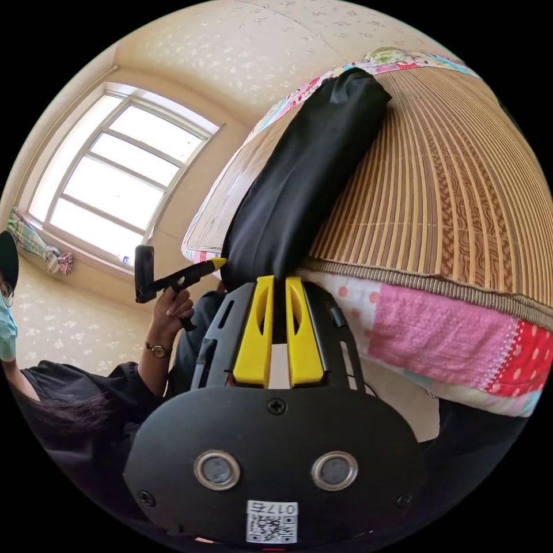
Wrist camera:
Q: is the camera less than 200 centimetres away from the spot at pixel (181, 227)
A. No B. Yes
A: B
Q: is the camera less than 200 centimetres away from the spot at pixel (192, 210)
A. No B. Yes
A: B
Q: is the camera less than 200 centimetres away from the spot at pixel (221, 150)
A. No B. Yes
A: B
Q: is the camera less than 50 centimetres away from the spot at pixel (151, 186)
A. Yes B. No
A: B
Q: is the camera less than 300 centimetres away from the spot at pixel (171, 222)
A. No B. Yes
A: B
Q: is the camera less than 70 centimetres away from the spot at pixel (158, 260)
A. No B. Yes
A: A
